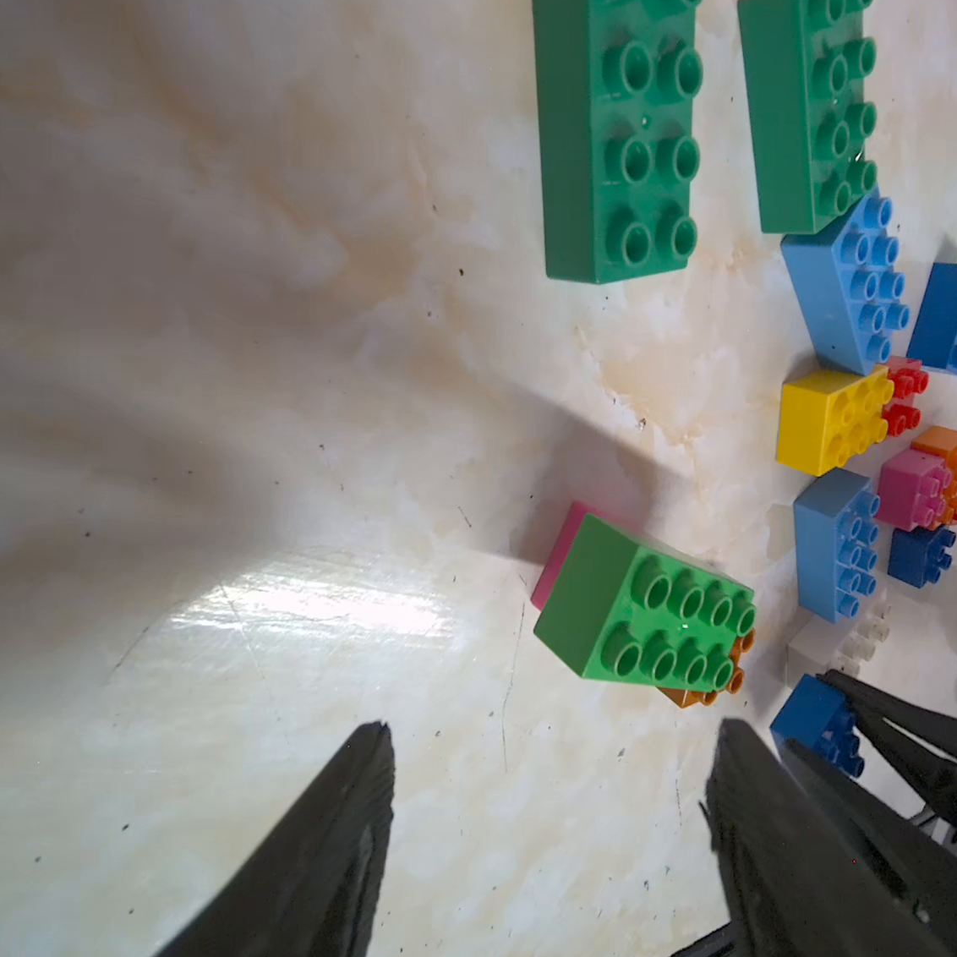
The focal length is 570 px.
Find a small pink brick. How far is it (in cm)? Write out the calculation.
Pixel: (915, 476)
Edge pixels: (904, 530), (920, 451)
Apparent size = √((920 − 904)² + (530 − 451)²) = 81 px
Physical size ≈ 4.0 cm
Distance = focal length × physical size / apparent size = 570 × 4.0 / 81 = 28.1 cm
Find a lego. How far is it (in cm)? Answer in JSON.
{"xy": [807, 53], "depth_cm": 15.4}
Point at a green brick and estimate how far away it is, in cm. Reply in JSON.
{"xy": [616, 1], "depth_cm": 11.1}
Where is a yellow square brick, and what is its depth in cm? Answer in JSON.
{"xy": [830, 427], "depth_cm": 21.4}
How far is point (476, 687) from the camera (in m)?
0.159
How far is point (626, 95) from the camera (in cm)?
11.4
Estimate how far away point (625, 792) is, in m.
0.224
